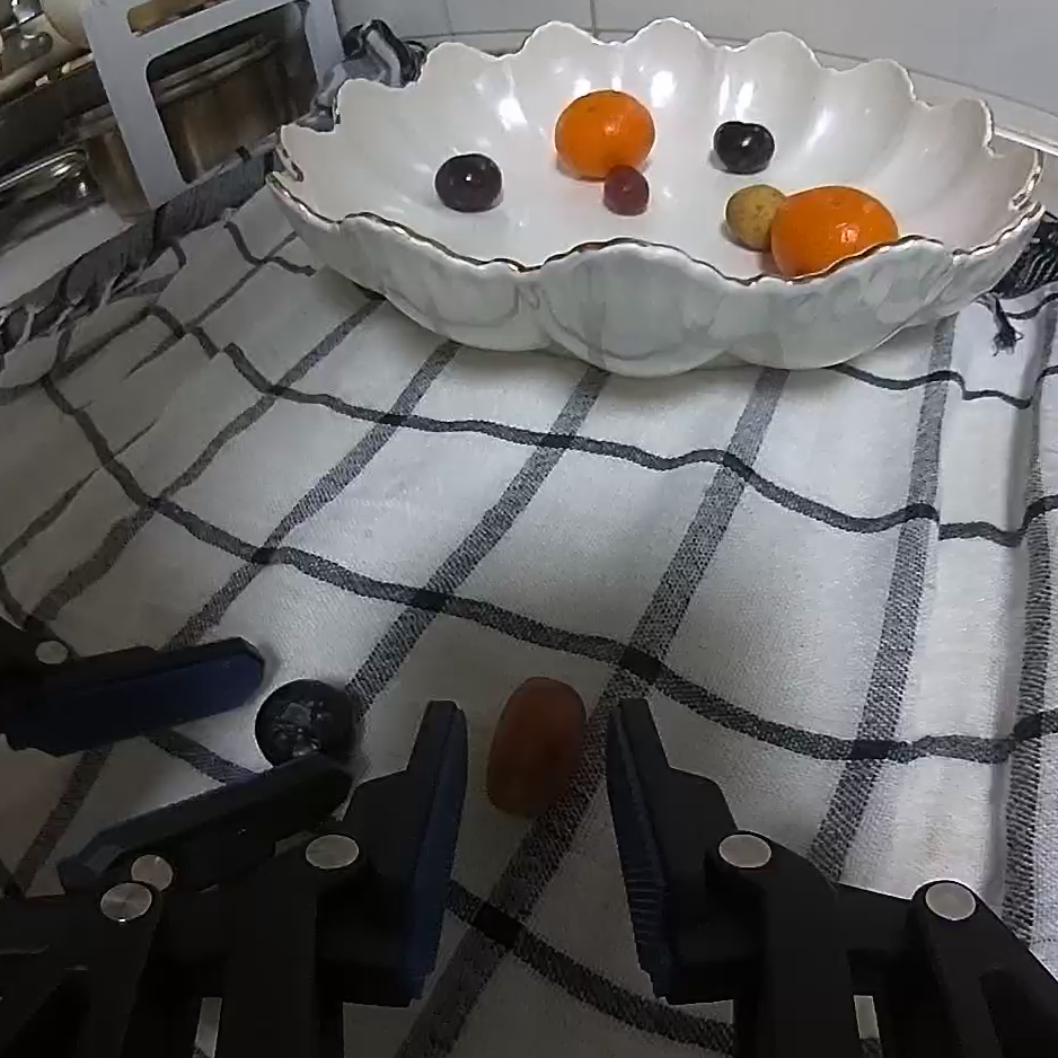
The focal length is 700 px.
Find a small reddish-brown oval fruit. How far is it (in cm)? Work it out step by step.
Pixel: (535, 758)
Edges: (490, 738), (581, 758)
Apparent span = sqrt((581 - 490)**2 + (758 - 738)**2) = 93 px
Physical span ~ 1.8 cm
Depth = focal length * physical span / apparent span = 700 * 1.8 / 93 = 13.5 cm
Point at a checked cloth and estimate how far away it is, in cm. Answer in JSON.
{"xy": [752, 547], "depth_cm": 16.3}
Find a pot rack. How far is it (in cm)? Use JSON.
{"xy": [124, 91], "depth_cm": 27.0}
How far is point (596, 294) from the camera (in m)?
0.14
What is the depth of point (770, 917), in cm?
6.5
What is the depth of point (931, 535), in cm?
15.2
